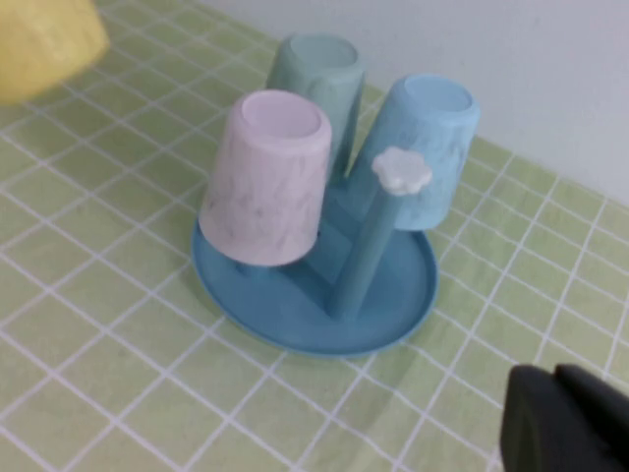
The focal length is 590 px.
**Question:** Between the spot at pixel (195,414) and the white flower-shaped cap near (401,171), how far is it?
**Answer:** 183 mm

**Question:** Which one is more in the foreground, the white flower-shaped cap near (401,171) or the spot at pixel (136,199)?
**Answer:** the white flower-shaped cap near (401,171)

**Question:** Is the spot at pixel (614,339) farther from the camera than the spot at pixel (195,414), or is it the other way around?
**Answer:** the spot at pixel (614,339)

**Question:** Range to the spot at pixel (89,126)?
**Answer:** 494 mm

